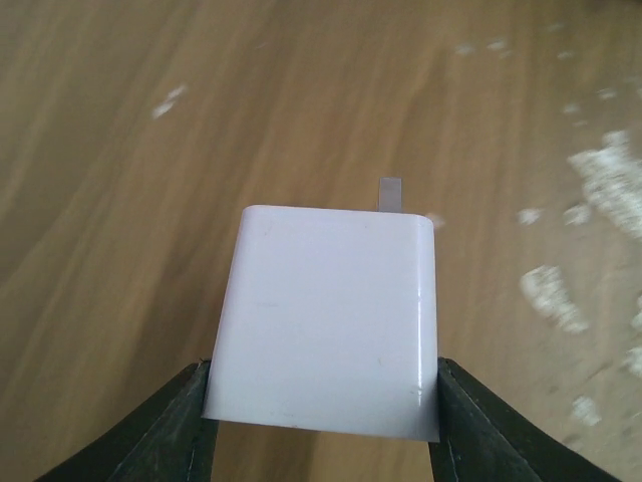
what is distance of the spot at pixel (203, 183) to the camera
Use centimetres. 16.1 centimetres
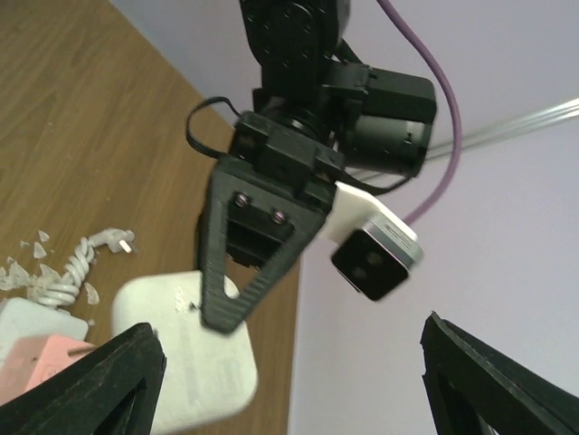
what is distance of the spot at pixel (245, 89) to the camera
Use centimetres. 71.4 centimetres
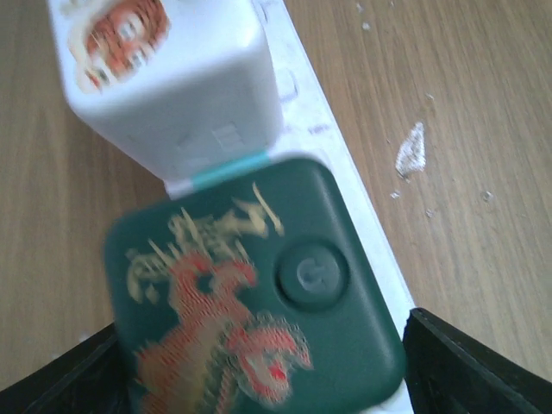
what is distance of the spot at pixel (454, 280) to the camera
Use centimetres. 15.1 centimetres
